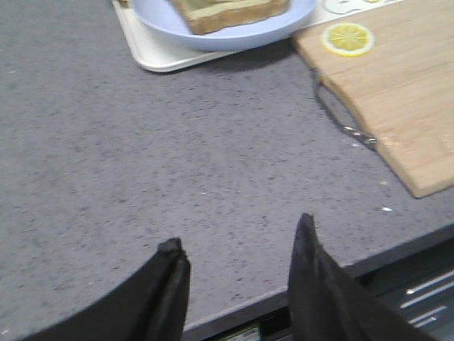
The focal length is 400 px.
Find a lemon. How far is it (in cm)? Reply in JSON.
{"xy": [348, 40], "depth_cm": 44.3}
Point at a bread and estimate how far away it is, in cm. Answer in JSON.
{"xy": [206, 16], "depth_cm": 44.6}
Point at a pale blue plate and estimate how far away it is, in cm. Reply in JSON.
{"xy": [157, 14], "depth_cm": 48.5}
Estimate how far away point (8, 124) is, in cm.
42.2
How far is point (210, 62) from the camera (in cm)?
46.5
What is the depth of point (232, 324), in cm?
31.0
